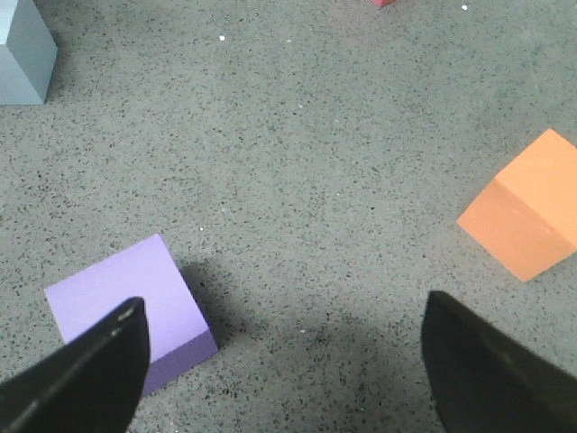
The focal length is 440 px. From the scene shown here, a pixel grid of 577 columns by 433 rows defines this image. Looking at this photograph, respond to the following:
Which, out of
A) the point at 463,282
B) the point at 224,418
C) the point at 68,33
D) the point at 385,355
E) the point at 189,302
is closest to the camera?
the point at 189,302

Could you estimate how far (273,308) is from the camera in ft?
0.929

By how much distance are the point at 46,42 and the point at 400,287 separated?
0.329m

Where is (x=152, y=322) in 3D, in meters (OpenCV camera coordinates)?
(-0.065, 0.057, 0.217)

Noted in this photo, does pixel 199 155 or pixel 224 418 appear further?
pixel 199 155

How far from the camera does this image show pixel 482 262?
30.6cm

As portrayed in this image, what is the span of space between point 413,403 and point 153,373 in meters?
0.149

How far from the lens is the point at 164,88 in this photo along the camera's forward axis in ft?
1.185

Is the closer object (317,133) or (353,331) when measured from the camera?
(353,331)

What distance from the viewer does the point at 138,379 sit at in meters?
0.099

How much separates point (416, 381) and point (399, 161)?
0.516 ft

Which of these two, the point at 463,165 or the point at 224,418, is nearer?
the point at 224,418

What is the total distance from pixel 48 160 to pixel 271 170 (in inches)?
6.37

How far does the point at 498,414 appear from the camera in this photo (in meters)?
0.079

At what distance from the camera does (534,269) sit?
0.285 meters

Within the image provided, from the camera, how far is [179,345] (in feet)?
0.701

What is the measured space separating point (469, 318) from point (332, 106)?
292 mm

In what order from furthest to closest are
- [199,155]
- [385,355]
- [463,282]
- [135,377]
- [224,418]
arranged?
[199,155], [463,282], [385,355], [224,418], [135,377]

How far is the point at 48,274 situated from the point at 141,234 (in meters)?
0.061

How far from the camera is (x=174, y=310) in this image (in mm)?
221

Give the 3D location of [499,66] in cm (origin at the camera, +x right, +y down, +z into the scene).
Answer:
(18.9, -12.3, 39.6)

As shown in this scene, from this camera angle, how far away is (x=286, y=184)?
0.326 meters

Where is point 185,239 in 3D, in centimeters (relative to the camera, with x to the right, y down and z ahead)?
(-6.8, 2.3, 30.1)
